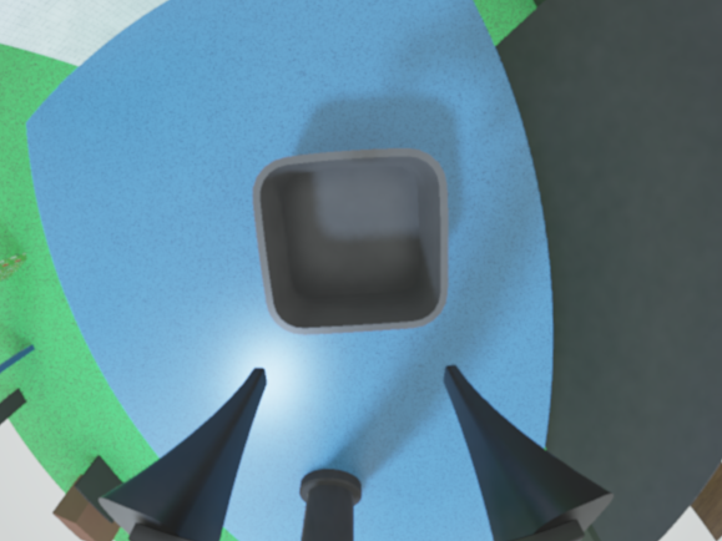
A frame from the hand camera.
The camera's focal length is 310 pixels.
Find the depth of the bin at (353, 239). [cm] Somewhere near 27.7cm.
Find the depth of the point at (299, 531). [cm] Somewhere near 40.0cm.
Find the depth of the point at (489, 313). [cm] Somewhere near 30.1cm.
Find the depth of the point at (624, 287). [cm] Somewhere near 47.7cm.
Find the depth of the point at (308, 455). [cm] Somewhere near 34.5cm.
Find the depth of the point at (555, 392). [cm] Somewhere near 86.1cm.
